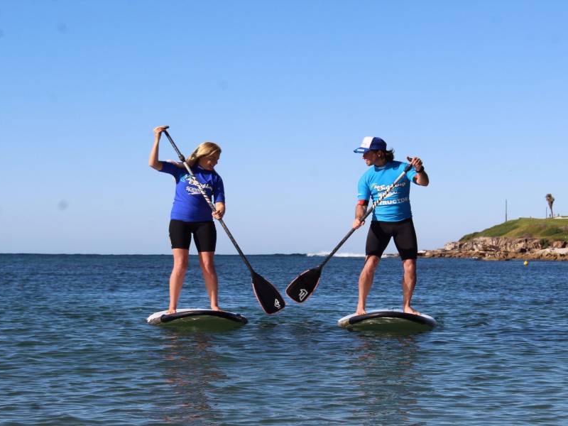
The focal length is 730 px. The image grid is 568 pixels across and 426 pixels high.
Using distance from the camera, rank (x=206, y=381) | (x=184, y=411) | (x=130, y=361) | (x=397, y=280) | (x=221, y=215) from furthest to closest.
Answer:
(x=397, y=280)
(x=221, y=215)
(x=130, y=361)
(x=206, y=381)
(x=184, y=411)

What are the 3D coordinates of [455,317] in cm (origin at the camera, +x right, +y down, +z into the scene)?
(405, 247, 1720)

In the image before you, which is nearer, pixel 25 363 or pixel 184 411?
pixel 184 411

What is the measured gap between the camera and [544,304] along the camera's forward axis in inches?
916

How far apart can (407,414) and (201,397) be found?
2.14 meters

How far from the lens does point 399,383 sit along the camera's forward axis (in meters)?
8.33

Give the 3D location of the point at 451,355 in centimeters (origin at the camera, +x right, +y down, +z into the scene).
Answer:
(243, 206, 1055)

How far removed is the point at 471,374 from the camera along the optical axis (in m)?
9.02

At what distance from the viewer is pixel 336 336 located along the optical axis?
12594mm

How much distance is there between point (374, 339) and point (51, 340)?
5495mm

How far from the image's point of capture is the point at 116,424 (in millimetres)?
6532

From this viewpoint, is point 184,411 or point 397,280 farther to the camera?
point 397,280

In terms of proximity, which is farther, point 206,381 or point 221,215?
point 221,215

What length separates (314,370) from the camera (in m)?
9.10

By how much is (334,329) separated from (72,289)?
22489 millimetres

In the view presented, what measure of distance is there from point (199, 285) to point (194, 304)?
13.0 meters

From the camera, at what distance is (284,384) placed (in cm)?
824

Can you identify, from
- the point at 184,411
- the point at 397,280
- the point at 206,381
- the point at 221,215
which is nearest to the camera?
the point at 184,411

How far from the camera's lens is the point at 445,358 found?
33.5 ft

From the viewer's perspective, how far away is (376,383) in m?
8.28

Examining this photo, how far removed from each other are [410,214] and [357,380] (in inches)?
174

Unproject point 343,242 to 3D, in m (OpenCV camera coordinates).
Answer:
(1.03, 0.51, 12.74)

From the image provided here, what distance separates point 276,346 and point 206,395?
3.76m
